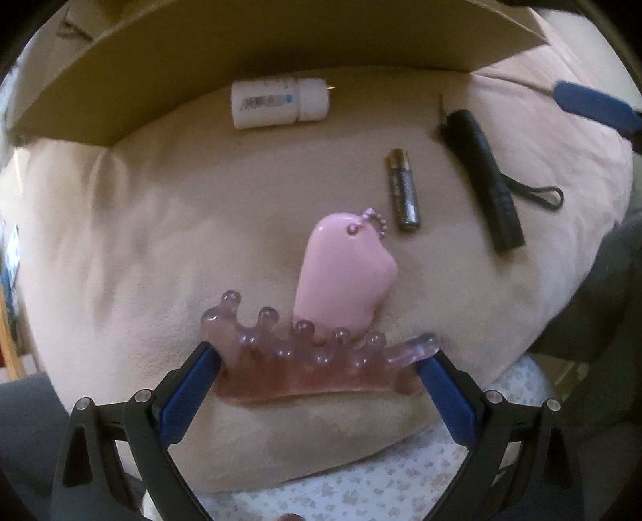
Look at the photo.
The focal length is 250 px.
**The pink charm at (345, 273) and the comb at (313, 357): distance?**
0.035m

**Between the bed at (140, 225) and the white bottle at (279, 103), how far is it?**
0.088m

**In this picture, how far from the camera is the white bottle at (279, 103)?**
0.089m

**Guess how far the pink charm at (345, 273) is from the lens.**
0.087m

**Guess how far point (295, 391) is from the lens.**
0.094m

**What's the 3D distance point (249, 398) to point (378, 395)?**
0.057m

